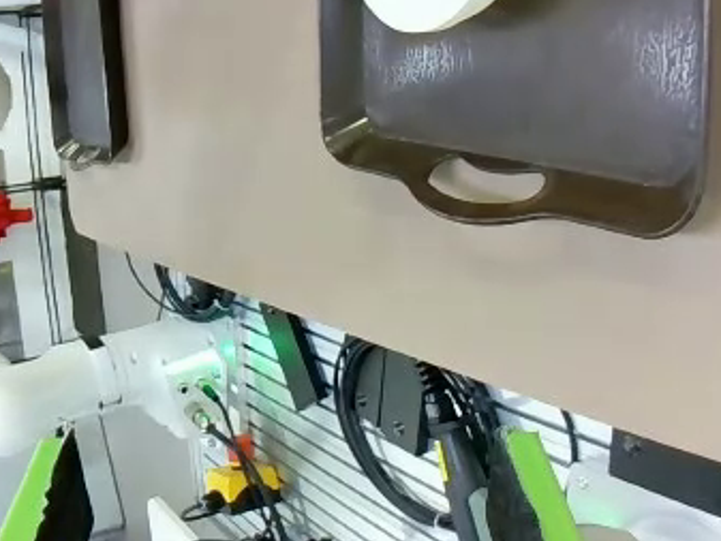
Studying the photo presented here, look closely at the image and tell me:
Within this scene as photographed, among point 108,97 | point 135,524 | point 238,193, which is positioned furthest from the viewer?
point 135,524

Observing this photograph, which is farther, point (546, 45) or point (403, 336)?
point (403, 336)

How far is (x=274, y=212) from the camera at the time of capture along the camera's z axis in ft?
2.151

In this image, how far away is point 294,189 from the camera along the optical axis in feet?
2.058

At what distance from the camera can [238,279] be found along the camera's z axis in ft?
2.414

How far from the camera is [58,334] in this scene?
4.488 meters

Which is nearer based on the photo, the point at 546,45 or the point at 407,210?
the point at 546,45

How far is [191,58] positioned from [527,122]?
0.438 meters

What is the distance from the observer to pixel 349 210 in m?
0.568

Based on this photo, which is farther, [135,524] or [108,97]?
[135,524]

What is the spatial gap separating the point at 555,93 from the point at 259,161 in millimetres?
331

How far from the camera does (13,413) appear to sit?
919 mm

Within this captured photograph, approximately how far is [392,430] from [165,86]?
44.1cm

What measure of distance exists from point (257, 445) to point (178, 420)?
0.125m

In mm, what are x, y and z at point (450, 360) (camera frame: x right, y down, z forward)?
(59, 59, 504)

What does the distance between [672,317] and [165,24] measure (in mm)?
618

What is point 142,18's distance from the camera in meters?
0.833

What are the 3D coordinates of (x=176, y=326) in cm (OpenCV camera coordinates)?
(-26.8, 8.3, 111.3)

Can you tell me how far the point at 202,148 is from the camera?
2.485ft

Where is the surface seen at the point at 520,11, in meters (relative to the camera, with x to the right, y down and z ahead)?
(0.088, -0.138, 0.397)

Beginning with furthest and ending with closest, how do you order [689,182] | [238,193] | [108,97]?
1. [108,97]
2. [238,193]
3. [689,182]

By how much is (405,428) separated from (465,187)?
1.281 feet

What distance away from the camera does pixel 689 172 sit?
0.328 metres
